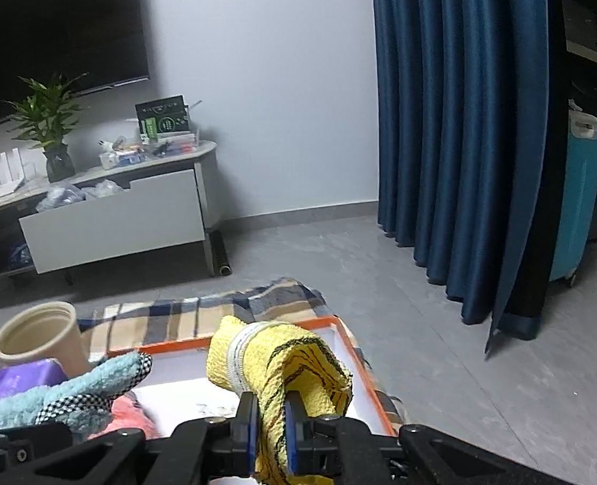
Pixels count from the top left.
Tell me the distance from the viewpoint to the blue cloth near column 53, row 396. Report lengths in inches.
5.9 inches
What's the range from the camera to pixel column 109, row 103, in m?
1.447 meters
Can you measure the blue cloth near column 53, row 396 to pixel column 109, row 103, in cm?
160.8 centimeters
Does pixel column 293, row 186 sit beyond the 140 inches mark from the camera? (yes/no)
no
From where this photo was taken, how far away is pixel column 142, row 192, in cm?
116.0 centimeters
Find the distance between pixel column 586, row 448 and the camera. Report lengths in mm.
618 millimeters
